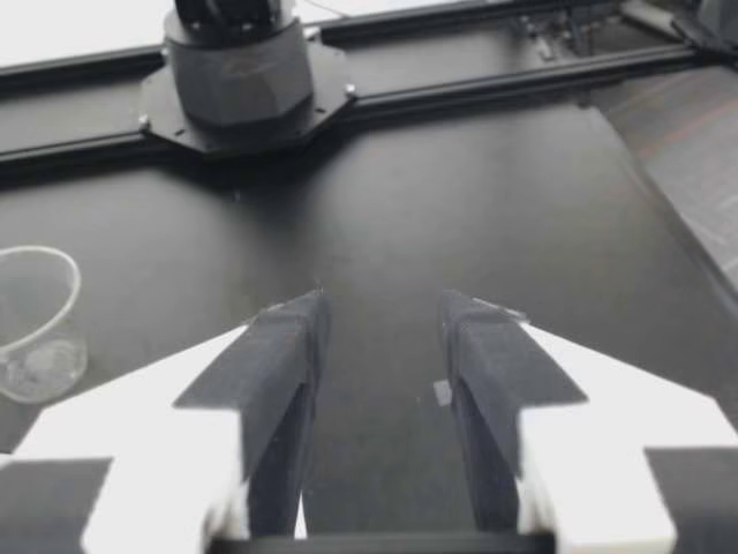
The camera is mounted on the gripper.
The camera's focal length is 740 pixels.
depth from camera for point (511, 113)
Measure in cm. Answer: Point (511, 113) sits about 67.5cm away.
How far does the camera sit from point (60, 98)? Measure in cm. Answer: About 72.9cm from the camera.
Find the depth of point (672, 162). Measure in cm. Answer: Estimated at 181.5cm.
